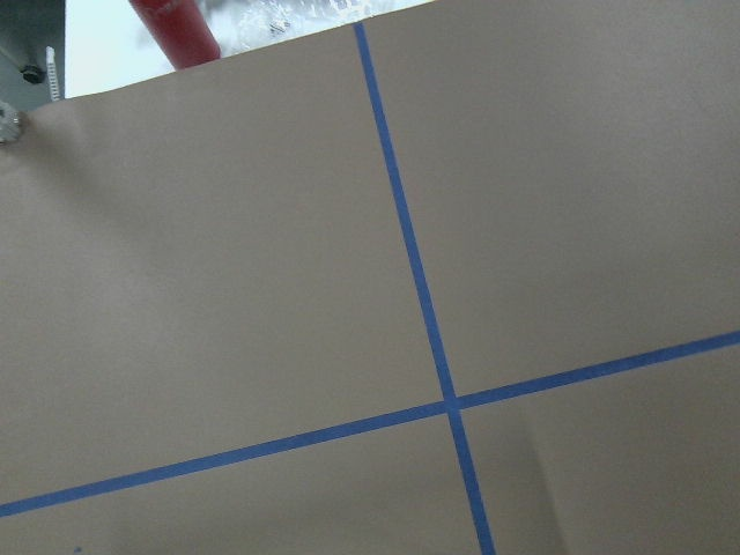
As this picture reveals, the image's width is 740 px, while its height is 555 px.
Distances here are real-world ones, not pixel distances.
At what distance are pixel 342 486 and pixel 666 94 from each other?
442 millimetres

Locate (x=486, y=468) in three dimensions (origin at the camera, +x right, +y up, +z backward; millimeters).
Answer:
(88, -143, -409)

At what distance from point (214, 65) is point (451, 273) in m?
0.336

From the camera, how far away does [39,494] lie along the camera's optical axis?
0.448 metres

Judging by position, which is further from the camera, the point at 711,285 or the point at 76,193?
the point at 76,193

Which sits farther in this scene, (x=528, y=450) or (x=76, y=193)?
(x=76, y=193)

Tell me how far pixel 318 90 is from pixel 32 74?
156.4 cm

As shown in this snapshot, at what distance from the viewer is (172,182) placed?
52.5 cm

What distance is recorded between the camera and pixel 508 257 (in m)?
0.457

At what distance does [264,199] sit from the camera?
50.6cm

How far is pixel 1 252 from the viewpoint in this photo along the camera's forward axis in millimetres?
526

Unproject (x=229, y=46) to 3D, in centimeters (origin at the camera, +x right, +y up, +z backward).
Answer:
(-18.3, 30.4, -69.9)

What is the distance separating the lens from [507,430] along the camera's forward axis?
0.416 m

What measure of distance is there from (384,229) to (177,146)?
0.231 metres

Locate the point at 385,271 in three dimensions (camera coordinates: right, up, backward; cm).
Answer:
(1.3, 0.8, -46.8)

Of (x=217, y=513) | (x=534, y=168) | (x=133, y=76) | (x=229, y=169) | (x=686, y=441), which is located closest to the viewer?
(x=686, y=441)

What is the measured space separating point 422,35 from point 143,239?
13.35 inches

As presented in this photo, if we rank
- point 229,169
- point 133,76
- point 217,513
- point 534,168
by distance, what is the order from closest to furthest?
point 217,513 → point 534,168 → point 229,169 → point 133,76

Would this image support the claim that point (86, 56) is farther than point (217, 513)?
Yes

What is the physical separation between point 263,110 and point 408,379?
0.994ft

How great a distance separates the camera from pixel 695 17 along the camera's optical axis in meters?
0.503

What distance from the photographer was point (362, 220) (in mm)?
486

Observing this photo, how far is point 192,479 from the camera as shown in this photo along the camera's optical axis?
436mm
